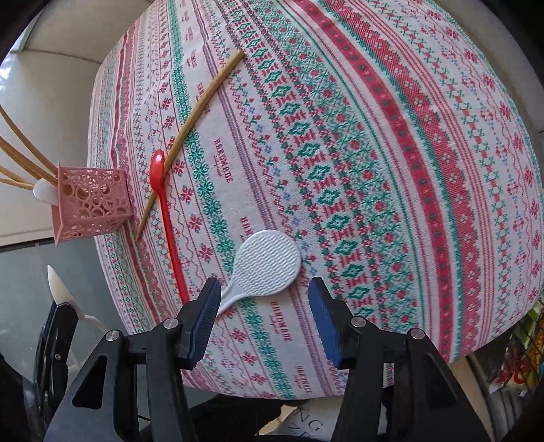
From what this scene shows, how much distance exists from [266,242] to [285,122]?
0.300 feet

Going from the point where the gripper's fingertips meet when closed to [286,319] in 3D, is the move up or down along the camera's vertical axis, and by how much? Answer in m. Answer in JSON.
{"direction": "down", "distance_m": 0.037}

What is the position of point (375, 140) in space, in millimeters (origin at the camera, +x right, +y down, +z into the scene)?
(74, -60, 118)

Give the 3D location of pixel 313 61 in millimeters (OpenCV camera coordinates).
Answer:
(38, -133, 122)

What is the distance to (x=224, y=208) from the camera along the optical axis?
6.70 inches

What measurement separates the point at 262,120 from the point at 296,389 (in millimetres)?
250

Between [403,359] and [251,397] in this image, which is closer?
[403,359]

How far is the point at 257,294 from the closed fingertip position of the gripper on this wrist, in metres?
0.035

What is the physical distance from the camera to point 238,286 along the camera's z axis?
0.167 m

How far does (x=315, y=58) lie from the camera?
120 millimetres

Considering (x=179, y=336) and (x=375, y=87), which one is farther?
(x=375, y=87)

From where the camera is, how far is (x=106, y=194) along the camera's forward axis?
0.194 metres

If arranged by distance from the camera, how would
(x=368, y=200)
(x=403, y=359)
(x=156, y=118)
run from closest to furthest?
(x=403, y=359)
(x=368, y=200)
(x=156, y=118)

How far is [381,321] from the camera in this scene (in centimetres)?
13.0

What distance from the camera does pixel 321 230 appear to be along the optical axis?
0.465ft

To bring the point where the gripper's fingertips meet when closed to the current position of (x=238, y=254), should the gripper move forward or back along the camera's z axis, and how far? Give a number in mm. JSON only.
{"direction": "forward", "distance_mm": 35}

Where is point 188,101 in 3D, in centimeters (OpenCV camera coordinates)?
(-7.9, -13.0, 17.3)

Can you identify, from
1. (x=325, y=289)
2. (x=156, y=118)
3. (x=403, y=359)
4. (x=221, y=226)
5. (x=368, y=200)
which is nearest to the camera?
(x=403, y=359)

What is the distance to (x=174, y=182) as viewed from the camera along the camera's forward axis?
0.623ft

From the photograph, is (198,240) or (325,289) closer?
(325,289)

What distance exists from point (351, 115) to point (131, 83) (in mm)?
338

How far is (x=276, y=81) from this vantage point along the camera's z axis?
0.136 m

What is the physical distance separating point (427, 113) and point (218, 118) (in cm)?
17.0

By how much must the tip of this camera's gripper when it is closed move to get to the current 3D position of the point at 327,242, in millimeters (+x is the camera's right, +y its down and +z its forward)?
(42, -27, 11)

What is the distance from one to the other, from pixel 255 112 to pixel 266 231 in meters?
0.096

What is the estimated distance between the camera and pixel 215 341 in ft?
0.644

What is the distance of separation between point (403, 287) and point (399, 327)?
0.035 m
